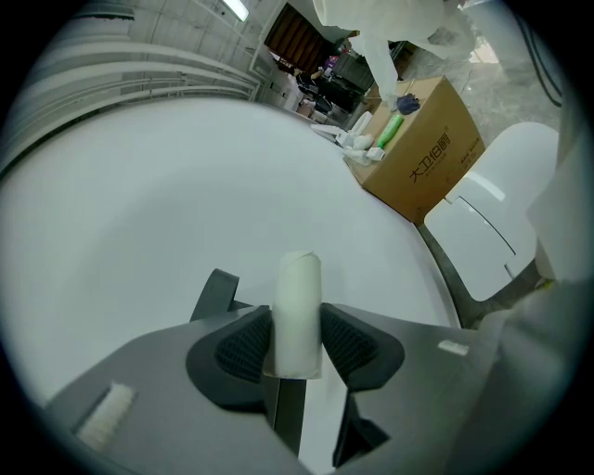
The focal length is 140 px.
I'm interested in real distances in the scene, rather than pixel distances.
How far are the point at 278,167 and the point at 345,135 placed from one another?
1.06m

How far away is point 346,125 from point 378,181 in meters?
2.42

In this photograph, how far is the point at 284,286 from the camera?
11.1 centimetres

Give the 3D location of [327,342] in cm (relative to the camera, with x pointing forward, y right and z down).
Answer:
(8.7, 2.2, 7.8)

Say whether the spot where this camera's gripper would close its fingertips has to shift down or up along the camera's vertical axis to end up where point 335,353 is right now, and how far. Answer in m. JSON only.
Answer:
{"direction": "down", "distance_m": 0.025}

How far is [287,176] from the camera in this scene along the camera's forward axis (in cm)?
44.1

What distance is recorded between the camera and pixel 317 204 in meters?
0.41

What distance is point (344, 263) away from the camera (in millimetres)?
301

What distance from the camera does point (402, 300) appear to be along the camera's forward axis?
1.020 feet

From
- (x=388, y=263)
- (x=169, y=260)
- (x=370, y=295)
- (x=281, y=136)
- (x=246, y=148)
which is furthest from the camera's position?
(x=281, y=136)

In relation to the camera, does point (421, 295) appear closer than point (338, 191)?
Yes

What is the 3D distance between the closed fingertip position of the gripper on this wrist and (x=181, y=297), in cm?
15.5

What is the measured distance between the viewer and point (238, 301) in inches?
6.54

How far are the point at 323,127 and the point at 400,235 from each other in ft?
6.10

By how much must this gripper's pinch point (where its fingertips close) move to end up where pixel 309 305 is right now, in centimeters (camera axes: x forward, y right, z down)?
(-0.9, 0.2, 0.0)

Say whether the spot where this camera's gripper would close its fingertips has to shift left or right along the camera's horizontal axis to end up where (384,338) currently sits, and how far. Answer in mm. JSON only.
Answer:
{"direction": "right", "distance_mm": 29}

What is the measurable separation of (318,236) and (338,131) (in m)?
1.90

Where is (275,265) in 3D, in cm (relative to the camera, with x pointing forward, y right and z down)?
(22.6, -3.5, 4.8)

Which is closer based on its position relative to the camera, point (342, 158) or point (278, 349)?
point (278, 349)

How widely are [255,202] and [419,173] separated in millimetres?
911

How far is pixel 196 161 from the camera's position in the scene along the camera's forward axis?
30.3 cm

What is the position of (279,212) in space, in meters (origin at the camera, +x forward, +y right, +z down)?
(0.312, -0.038, -0.053)

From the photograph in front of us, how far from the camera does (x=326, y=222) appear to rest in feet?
1.21

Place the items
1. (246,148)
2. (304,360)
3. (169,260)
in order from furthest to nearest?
1. (246,148)
2. (169,260)
3. (304,360)

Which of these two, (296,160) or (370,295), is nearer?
(370,295)

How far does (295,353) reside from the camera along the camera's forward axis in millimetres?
83

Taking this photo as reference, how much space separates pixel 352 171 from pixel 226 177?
0.91 m
